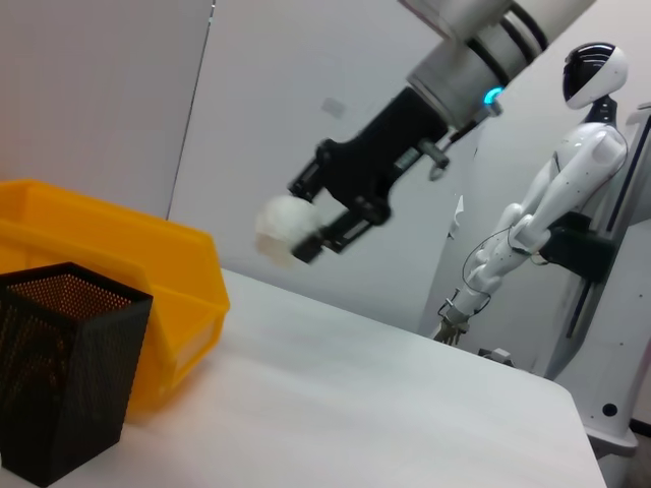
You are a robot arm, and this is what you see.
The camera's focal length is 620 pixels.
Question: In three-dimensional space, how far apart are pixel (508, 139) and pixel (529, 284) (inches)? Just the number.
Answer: 23

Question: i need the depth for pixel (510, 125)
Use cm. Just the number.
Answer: 251

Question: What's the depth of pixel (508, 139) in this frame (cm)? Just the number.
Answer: 252

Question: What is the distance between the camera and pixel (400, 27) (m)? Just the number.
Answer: 0.82

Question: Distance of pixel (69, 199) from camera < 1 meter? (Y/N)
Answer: Y

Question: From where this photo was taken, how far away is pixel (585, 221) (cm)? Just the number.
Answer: 200

